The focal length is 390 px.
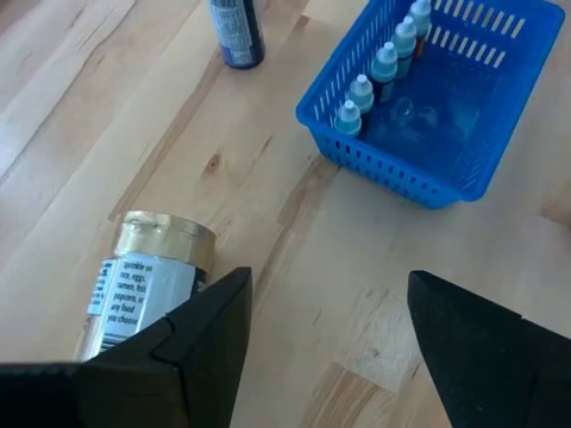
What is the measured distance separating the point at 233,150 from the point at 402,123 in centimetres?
12.5

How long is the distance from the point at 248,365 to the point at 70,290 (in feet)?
0.418

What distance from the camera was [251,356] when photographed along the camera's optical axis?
231mm

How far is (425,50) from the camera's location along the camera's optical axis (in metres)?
0.297

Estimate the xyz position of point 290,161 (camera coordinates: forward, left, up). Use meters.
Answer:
(0.276, -0.004, 0.038)

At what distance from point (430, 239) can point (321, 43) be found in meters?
0.180

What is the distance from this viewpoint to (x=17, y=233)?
0.892 feet

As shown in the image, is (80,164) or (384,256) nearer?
(384,256)

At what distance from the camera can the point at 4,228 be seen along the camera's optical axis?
27.4 centimetres

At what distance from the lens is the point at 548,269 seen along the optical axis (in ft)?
0.772

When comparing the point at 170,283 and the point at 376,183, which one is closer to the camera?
the point at 170,283

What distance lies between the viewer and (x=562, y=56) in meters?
0.291

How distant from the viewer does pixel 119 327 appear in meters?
0.185

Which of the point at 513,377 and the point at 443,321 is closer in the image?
the point at 513,377

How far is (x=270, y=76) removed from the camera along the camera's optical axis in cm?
30.4

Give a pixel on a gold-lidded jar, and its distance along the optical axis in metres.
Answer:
[144,291], 0.191 metres

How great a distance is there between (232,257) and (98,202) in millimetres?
107

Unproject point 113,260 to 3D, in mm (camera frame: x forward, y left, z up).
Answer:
(201, 89, -24)
